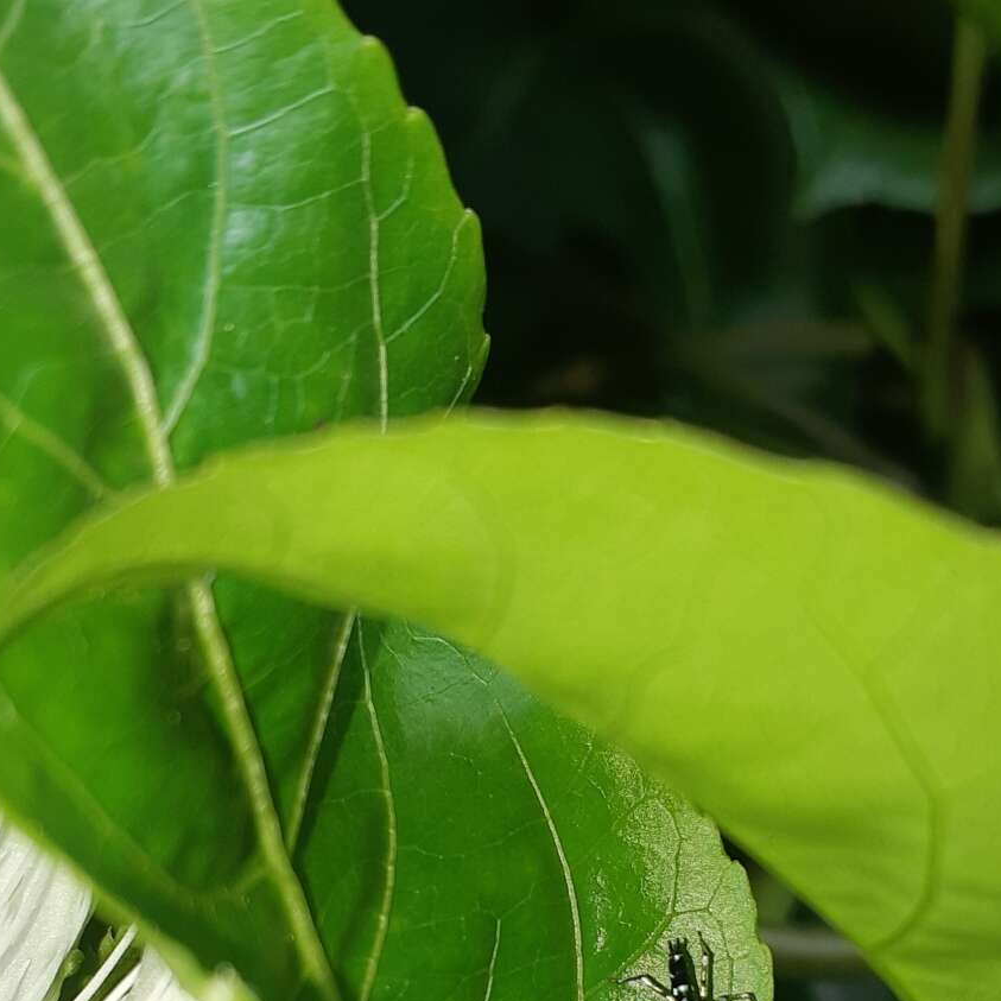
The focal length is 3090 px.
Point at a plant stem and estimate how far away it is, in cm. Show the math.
Location: (950, 228)
Edges: (936, 437), (969, 24)
Span in pixels = sqrt((969 - 936)^2 + (437 - 24)^2) = 414 px
True span ≈ 2.8 cm
Depth = focal length * true span / span in pixels = 3090 * 2.8 / 414 = 20.9 cm
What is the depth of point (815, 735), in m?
0.111
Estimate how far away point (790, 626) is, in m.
0.107
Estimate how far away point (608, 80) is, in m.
0.232
